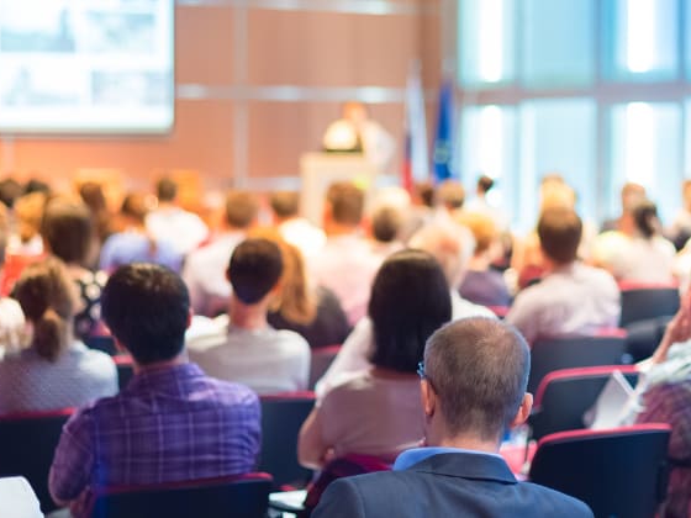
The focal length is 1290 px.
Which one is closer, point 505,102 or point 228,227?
point 228,227

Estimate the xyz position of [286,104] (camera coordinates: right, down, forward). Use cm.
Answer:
(-65, -172, 1435)

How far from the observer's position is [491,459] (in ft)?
7.10

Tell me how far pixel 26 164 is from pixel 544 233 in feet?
27.0

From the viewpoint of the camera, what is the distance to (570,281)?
584cm

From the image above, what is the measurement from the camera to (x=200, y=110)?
13.8 metres

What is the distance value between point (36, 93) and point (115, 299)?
9674 millimetres

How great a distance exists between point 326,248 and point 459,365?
15.9 ft

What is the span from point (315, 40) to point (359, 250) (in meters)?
7.88

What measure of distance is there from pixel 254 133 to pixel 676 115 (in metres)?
4.64

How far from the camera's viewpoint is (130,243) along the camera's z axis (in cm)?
785

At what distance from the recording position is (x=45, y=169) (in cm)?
1301

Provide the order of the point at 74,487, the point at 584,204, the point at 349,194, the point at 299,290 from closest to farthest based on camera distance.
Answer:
the point at 74,487 < the point at 299,290 < the point at 349,194 < the point at 584,204

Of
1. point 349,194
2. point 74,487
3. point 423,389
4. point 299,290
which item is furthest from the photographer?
point 349,194

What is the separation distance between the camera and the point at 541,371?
563 cm

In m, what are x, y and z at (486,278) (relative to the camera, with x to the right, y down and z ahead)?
(0.76, 0.10, 6.91)

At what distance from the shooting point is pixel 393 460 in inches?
140

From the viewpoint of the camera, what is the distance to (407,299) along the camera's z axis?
145 inches

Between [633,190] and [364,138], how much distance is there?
5058 mm

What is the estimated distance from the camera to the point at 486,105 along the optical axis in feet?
48.2

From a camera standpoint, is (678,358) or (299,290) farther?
(299,290)

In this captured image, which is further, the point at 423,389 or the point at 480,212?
the point at 480,212

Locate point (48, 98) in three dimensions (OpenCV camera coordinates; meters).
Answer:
(-2.94, -1.59, 12.82)
